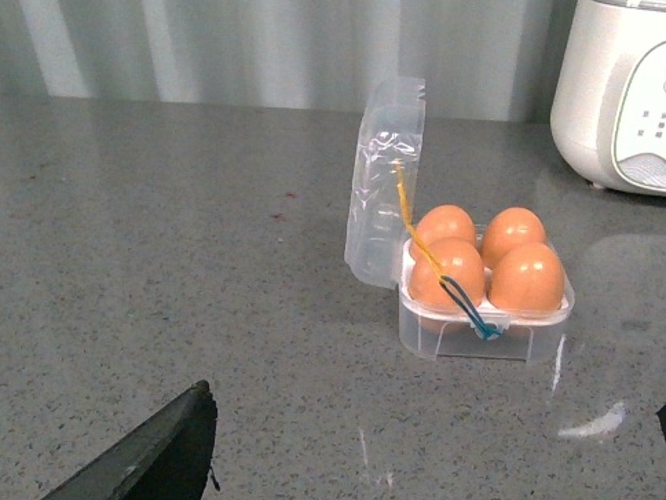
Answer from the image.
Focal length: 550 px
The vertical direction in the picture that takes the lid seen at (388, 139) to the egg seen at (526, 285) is down.
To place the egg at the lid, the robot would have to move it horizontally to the left in the image.
